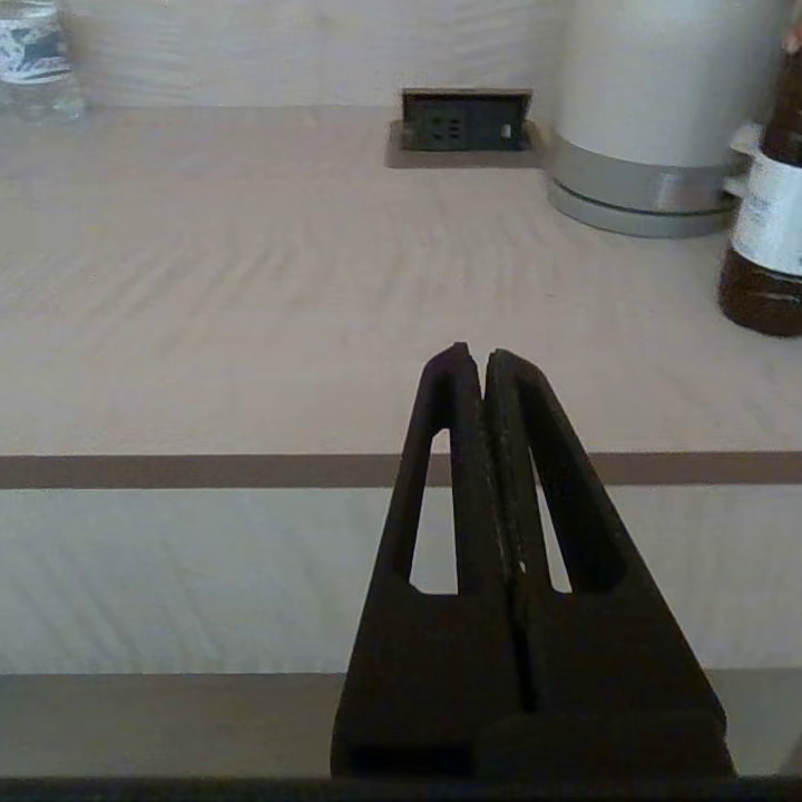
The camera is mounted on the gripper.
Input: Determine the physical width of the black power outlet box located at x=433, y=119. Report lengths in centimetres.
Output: 5.2 cm or so.
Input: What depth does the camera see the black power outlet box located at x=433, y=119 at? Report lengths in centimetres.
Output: 60.3 cm, roughly.
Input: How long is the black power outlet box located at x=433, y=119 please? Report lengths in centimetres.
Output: It's 10.3 cm long.
